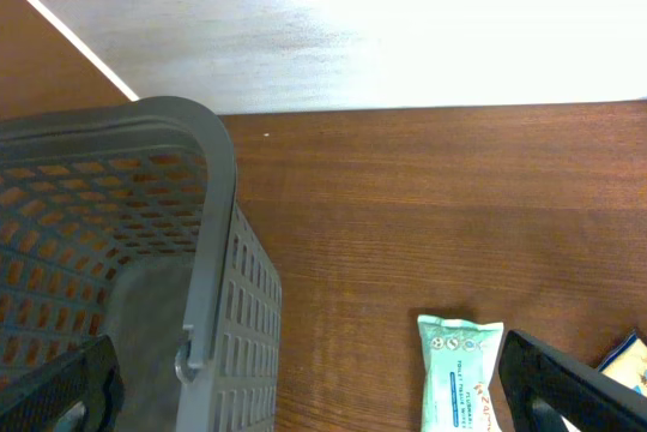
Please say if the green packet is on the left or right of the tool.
Right

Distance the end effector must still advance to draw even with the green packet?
Approx. 9.0 in

